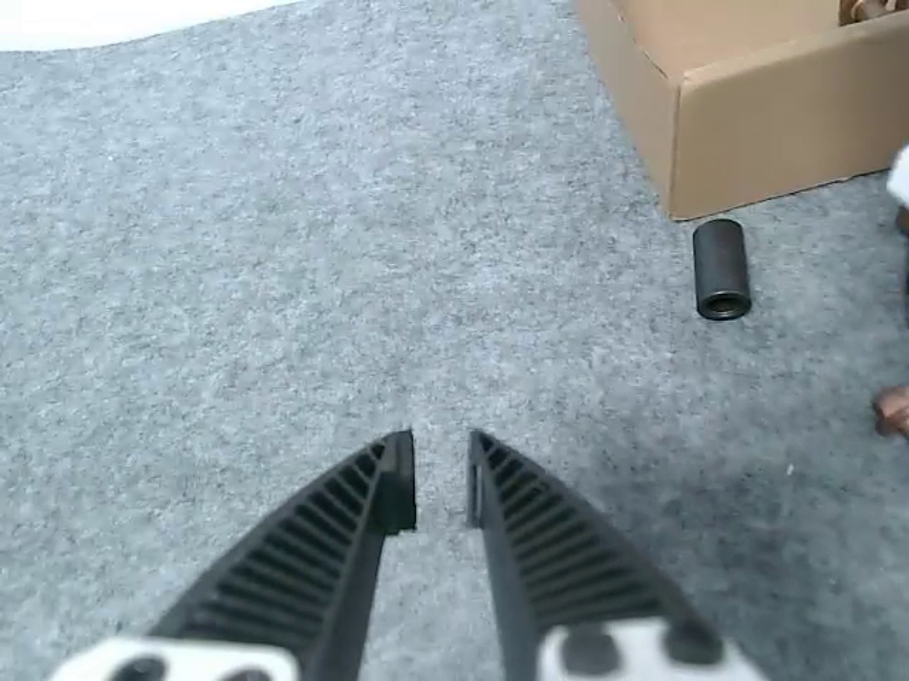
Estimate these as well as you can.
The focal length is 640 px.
At full length, the black sleeve measures close to 1.5 inches.
In this image, the depth of the black sleeve is roughly 9.0 inches.
